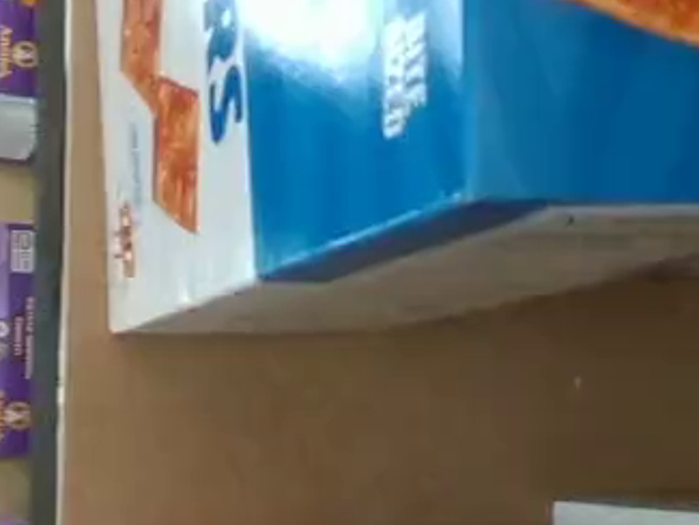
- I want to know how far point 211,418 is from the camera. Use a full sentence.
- The camera is separated from point 211,418 by 33.2 cm.
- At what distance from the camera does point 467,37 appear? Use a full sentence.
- The camera is separated from point 467,37 by 13.3 cm.
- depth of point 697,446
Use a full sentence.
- Looking through the camera, point 697,446 is about 38.0 cm away.
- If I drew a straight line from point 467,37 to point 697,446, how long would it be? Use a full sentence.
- The distance separating point 467,37 and point 697,446 is roughly 27.3 cm.
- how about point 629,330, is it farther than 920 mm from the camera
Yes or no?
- no
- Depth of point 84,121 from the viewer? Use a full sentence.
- Point 84,121 has a depth from the camera of 33.2 cm.
